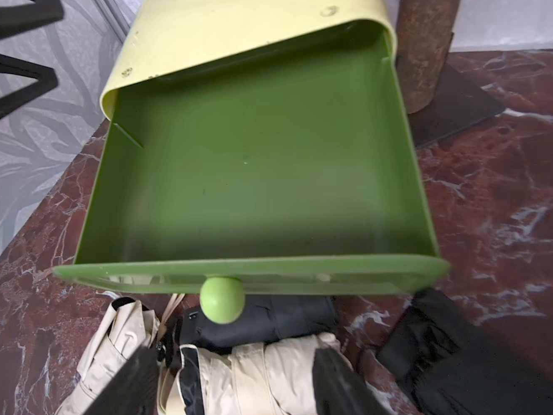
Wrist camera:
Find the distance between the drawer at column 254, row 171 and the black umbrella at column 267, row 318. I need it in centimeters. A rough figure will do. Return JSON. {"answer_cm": 13}
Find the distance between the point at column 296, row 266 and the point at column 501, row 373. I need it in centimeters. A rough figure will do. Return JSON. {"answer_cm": 19}
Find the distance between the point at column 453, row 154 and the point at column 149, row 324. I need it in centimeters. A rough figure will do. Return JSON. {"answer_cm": 39}
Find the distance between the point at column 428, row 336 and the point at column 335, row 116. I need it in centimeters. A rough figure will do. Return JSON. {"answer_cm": 17}
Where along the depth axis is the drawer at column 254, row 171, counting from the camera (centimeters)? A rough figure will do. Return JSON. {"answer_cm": 21}
